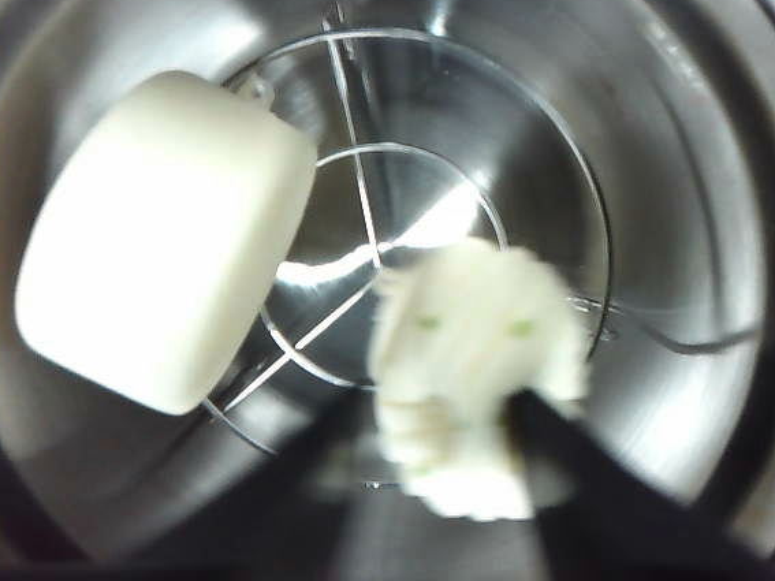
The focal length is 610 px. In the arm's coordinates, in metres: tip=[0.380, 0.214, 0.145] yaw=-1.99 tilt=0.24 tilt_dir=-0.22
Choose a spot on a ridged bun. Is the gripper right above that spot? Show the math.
Ridged bun: at (474, 377)
Where the gripper would land: (442, 399)
Gap right in the image ≈ 0.006 m
Gap up in the image ≈ 0.009 m
Image right, in the arm's axes = (cos(yaw), sin(yaw)) = (cos(-1.99), sin(-1.99)) = (-0.407, -0.913)
Image up, in the arm's axes = (-sin(yaw), cos(yaw)) = (0.913, -0.407)
Move = gap right * image right + gap up * image up = 0.006 * (-0.407, -0.913) + 0.009 * (0.913, -0.407) = (0.006, -0.009) m
New position = tip + move = (0.380, 0.214) + (0.006, -0.009) = (0.386, 0.205) m
Length of the move = sqrt(0.006^2 + (-0.009)^2) = 0.011 m
Lined up (within 0.02 m)? 0.011 < 0.02, so yes
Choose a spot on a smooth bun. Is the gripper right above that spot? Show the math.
Smooth bun: at (160, 239)
Where the gripper would land: (442, 399)
Gap right in the image ≈ -0.046 m
Gap up in the image ≈ 0.033 m
Image right, in the arm's axes = (cos(yaw), sin(yaw)) = (cos(-1.99), sin(-1.99)) = (-0.407, -0.913)
Image up, in the arm's axes = (-sin(yaw), cos(yaw)) = (0.913, -0.407)
Move = gap right * image right + gap up * image up = -0.046 * (-0.407, -0.913) + 0.033 * (0.913, -0.407) = (0.049, 0.029) m
New position = tip + move = (0.380, 0.214) + (0.049, 0.029) = (0.429, 0.243) m
Length of the move = sqrt(0.049^2 + 0.029^2) = 0.057 m
Lined up (within 0.02 m)? 0.057 >= 0.02, so no
